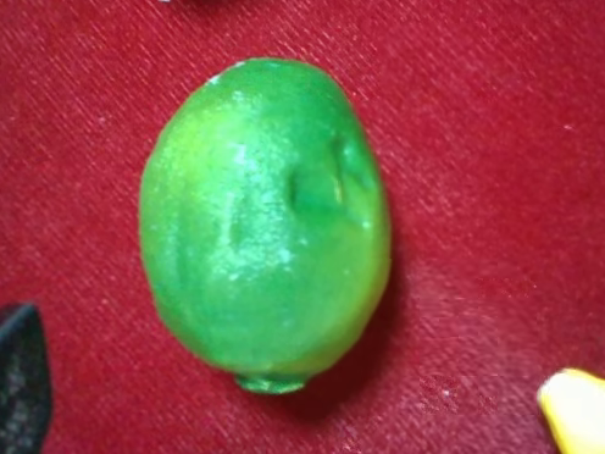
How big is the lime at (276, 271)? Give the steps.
Physical size ≈ 7.8 cm
Opposite edges: (220, 75), (307, 378)
Size in pixels = sqrt((307 - 220)^2 + (378 - 75)^2) = 315 px
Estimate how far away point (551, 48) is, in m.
0.220
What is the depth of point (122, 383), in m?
0.229
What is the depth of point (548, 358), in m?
0.214
